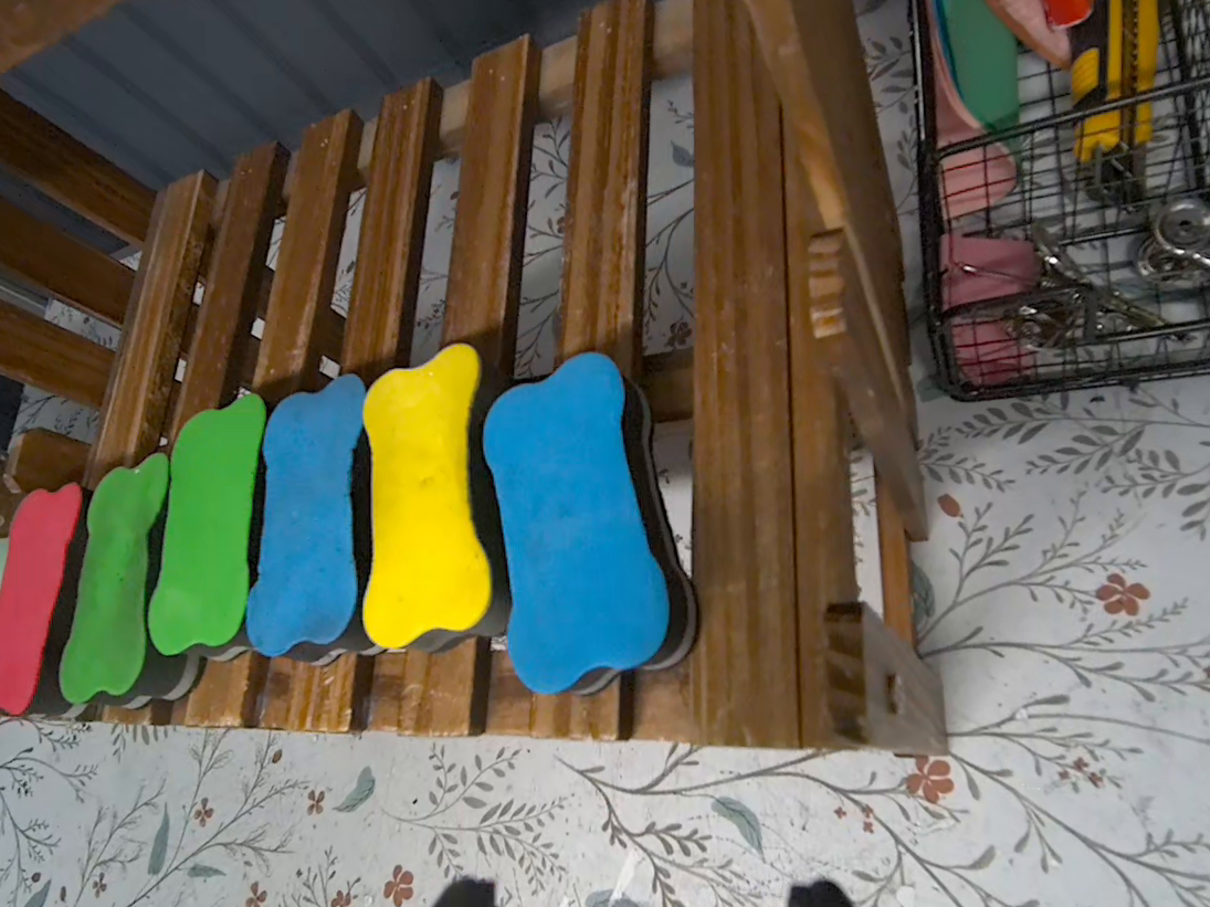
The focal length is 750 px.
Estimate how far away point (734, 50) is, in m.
0.214
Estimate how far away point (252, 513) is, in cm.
21.7
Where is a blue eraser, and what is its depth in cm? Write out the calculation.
Location: (308, 583)
Edge pixels: (307, 392), (307, 657)
Span in pixels = 657 - 392 = 265 px
Physical span: about 7.3 cm
Distance from the camera = focal length * physical span / span in pixels = 750 * 7.3 / 265 = 20.7 cm
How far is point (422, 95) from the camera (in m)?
0.269
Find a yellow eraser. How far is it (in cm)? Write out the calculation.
Location: (433, 588)
Edge pixels: (432, 359), (432, 633)
Span in pixels = 633 - 359 = 274 px
Physical span: about 6.9 cm
Distance from the camera = focal length * physical span / span in pixels = 750 * 6.9 / 274 = 18.9 cm
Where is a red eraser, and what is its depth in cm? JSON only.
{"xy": [43, 528], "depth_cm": 25.5}
